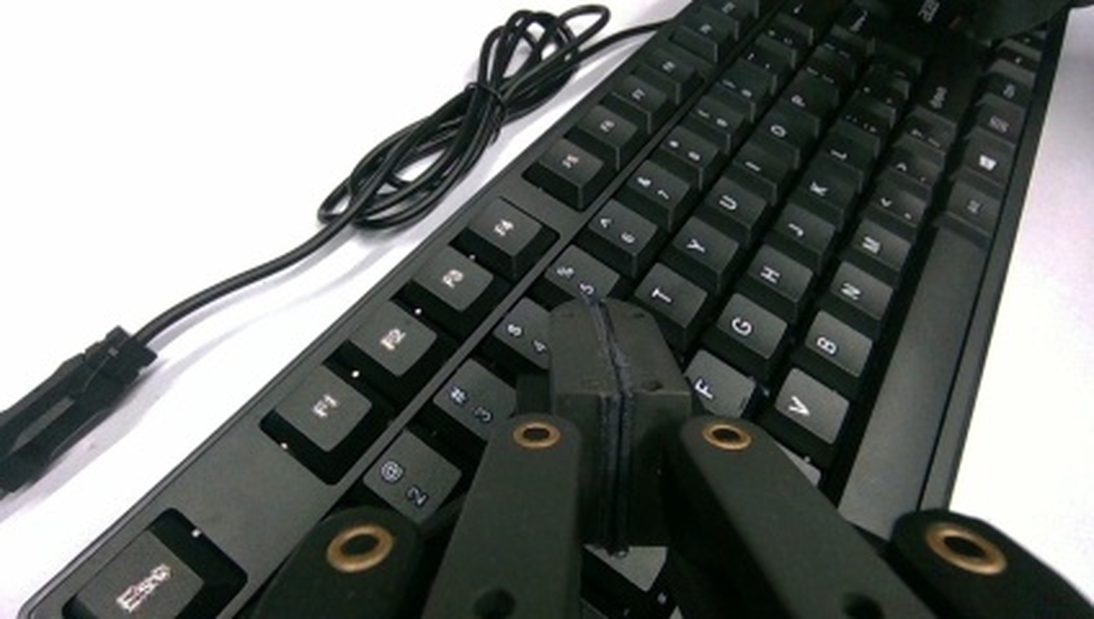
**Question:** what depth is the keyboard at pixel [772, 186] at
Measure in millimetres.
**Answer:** 156 mm

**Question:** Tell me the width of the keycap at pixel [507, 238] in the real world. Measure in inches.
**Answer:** 0.7 in

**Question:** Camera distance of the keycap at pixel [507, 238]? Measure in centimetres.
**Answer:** 13.2 cm

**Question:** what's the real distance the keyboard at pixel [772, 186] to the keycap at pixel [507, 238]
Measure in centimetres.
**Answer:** 7.8 cm

